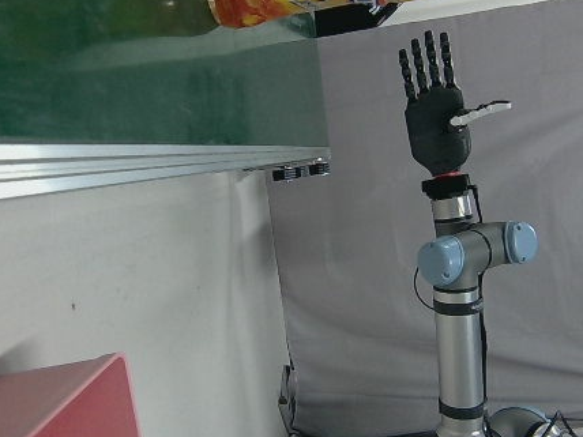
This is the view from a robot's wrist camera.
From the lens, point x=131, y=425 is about 1.7 ft away.
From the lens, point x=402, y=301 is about 5.0 ft away.
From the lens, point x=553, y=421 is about 3.7 ft away.
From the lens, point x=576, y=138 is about 4.7 ft away.
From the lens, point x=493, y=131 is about 4.8 ft away.
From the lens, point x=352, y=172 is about 5.0 ft away.
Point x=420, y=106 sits 3.6 ft from the camera.
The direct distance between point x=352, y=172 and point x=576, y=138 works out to 1.7 ft.
